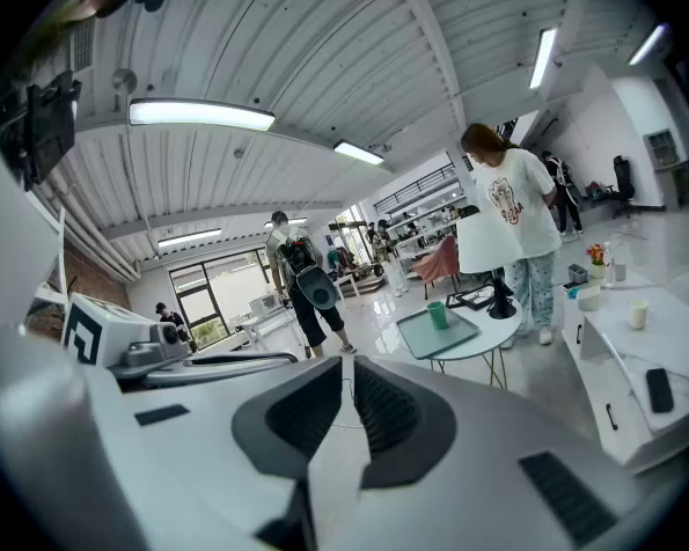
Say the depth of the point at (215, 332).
149.5 inches
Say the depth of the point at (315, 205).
166.1 inches
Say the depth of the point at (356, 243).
189.7 inches
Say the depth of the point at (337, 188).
154.7 inches
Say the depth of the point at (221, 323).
155.3 inches
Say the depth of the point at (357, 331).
100.6 inches
